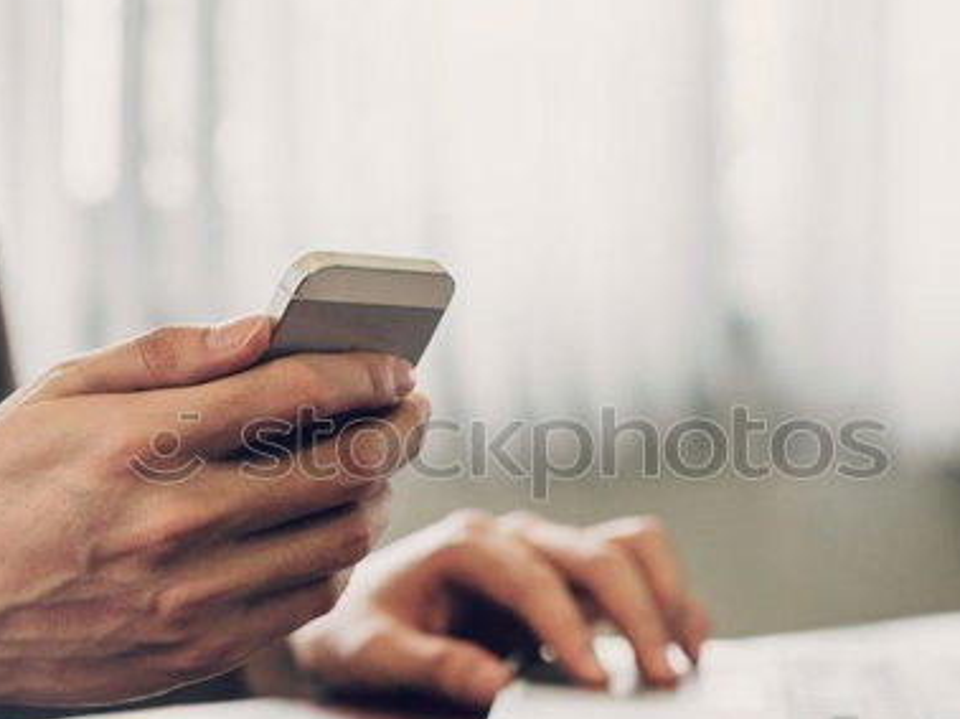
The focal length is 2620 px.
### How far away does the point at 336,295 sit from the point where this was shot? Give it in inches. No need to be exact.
The camera is 29 in from the point at 336,295.

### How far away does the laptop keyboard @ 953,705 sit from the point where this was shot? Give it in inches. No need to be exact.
The camera is 34 in from the laptop keyboard @ 953,705.

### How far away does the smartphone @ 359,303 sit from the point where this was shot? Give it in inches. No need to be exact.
The camera is 29 in from the smartphone @ 359,303.

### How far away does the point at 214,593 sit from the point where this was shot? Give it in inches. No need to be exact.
The camera is 31 in from the point at 214,593.

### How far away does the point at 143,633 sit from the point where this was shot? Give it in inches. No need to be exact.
The camera is 31 in from the point at 143,633.

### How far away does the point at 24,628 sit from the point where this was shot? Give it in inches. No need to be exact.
The camera is 30 in from the point at 24,628.

